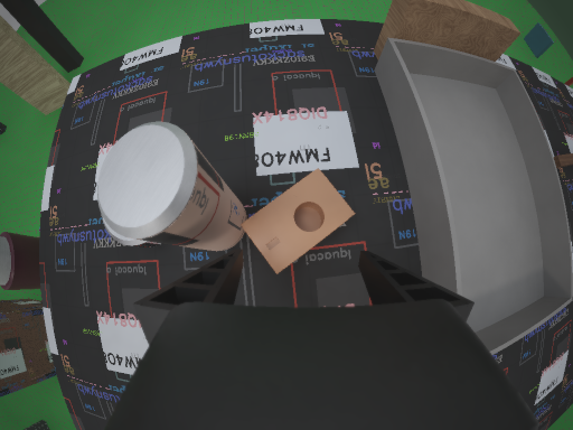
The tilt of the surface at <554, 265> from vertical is 0°.
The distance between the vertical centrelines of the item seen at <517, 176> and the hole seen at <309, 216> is 21.7 centimeters.
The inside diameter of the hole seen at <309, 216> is 2.3 centimeters.
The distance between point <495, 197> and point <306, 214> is 22.9 centimeters.
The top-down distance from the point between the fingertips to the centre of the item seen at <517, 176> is 23.2 centimeters.
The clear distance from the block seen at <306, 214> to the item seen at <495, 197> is 7.2 centimeters.
